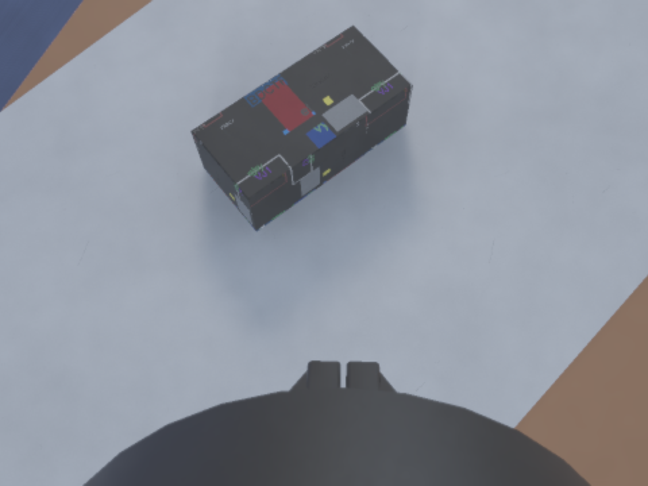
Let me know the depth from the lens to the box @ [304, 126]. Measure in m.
0.403 meters.

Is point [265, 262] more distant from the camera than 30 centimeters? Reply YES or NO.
YES.

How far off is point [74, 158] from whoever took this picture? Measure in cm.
44.9 centimeters.

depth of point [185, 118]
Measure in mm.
459 millimeters.

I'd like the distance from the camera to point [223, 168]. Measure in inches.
15.5 inches.

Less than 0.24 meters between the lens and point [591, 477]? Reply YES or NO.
NO.

